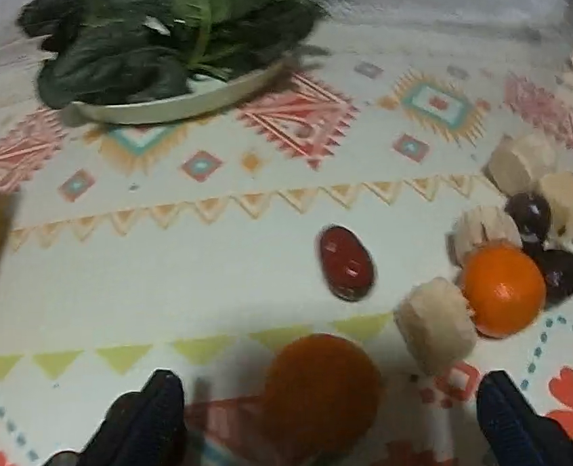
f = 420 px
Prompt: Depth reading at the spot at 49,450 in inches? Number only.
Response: 4.7

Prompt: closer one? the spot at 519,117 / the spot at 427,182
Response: spot at 427,182

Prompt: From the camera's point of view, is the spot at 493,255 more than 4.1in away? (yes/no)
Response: yes

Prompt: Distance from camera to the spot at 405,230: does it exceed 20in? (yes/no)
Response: no

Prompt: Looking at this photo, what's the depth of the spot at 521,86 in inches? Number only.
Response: 10.9

